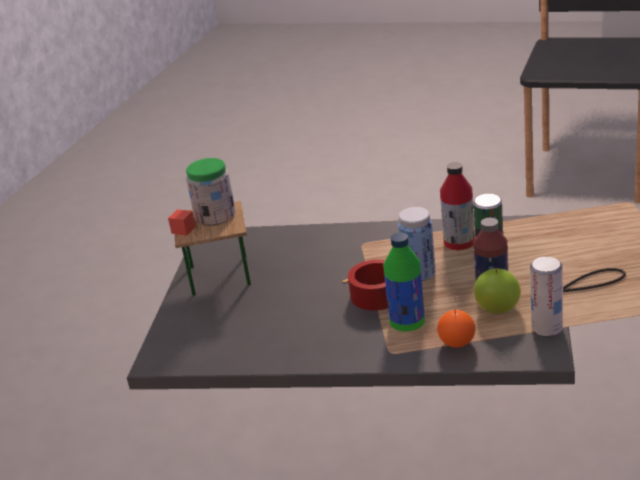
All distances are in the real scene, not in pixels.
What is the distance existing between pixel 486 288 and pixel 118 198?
258.5cm

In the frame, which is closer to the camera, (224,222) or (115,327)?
(224,222)

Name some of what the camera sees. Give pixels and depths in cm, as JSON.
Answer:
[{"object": "bottle", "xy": [490, 248], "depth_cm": 179.3}]

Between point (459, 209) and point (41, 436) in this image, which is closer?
point (459, 209)

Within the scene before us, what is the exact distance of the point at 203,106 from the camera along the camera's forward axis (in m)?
4.814

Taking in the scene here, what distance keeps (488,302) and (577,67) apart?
194.2 cm

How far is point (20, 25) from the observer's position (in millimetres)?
4199

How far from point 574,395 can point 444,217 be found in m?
0.971

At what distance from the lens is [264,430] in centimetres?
273.6

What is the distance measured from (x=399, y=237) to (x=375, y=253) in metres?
0.307

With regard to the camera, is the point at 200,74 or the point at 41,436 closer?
the point at 41,436

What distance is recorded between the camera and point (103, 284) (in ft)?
11.503

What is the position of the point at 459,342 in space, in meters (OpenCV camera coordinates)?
(0.236, 0.173, 1.693)

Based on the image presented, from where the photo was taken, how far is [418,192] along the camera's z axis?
3798 mm

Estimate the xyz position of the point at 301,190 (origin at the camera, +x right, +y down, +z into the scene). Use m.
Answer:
(-0.073, -0.194, 3.933)

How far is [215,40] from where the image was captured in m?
5.640

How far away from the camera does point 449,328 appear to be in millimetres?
1689

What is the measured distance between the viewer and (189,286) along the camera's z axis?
2.001 metres
